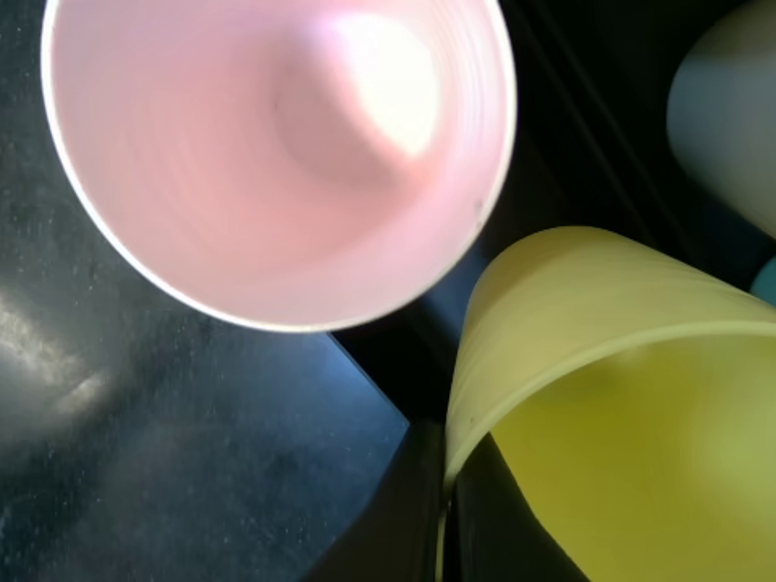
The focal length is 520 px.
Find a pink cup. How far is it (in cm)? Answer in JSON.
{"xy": [285, 130], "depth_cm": 15.5}
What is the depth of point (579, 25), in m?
0.153
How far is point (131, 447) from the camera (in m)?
0.213
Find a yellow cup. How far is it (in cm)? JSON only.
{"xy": [726, 447], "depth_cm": 12.5}
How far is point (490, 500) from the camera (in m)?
0.074
